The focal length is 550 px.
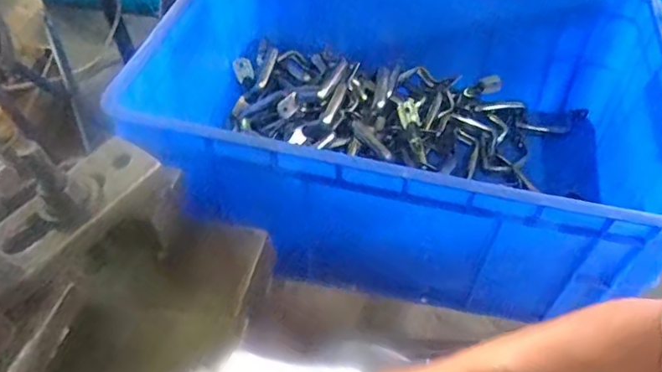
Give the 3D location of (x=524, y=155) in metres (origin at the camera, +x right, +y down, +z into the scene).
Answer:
(0.262, -0.041, 0.705)

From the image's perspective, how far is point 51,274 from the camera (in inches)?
14.88

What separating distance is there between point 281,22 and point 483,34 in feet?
0.909

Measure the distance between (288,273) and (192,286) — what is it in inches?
6.64

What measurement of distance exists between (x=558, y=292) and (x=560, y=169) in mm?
258

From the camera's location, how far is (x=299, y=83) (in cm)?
69.8

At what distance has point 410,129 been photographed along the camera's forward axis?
2.195 feet

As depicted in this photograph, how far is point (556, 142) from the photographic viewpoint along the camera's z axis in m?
0.728

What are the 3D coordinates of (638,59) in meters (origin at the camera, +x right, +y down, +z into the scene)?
(0.368, -0.151, 0.609)

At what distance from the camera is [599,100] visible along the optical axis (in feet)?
2.326

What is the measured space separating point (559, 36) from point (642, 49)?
0.345ft

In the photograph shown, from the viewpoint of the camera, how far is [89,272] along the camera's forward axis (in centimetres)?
42.5

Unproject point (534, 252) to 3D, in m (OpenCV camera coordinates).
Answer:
(0.181, 0.059, 0.465)

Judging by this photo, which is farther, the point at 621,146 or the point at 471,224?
the point at 621,146

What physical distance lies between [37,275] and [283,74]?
43.4 centimetres

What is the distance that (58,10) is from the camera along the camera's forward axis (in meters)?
2.002

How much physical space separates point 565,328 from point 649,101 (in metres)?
0.385

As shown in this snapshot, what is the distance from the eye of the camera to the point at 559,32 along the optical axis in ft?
2.194

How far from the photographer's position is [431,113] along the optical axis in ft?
2.423
